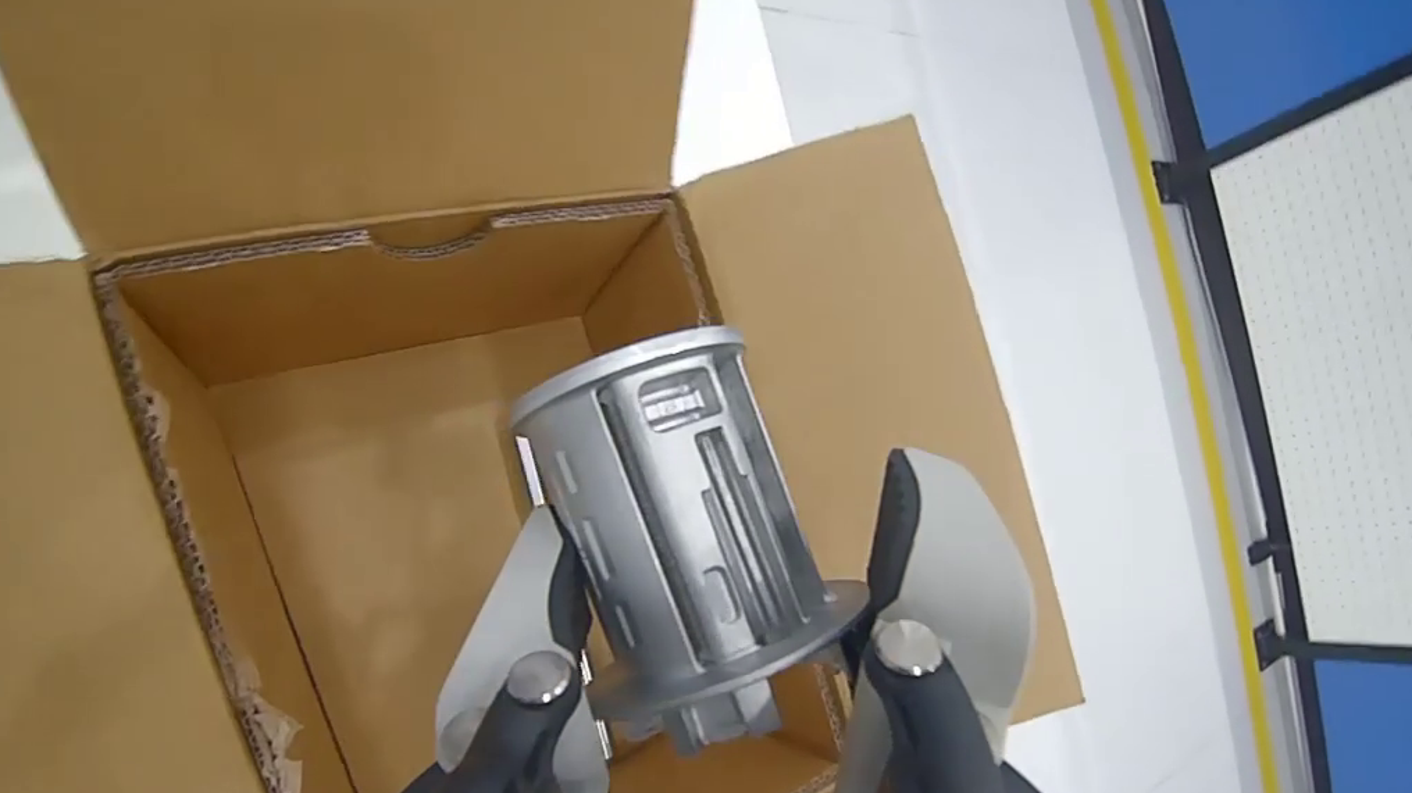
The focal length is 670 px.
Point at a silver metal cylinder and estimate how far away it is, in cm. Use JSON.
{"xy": [670, 493], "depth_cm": 10.5}
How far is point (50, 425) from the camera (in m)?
0.200
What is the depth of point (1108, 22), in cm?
202.7
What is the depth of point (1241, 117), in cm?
184.6
